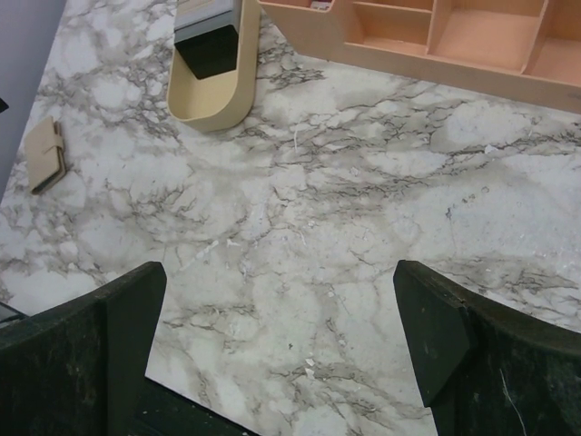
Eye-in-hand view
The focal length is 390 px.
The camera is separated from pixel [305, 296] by 39.0 centimeters.
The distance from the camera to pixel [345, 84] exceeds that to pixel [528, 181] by 9.7 centimeters.
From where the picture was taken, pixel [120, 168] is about 55.1 centimeters away.
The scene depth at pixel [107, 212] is 54.5 centimeters.
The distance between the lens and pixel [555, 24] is 31.5 centimeters.
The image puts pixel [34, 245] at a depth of 60.5 centimeters.
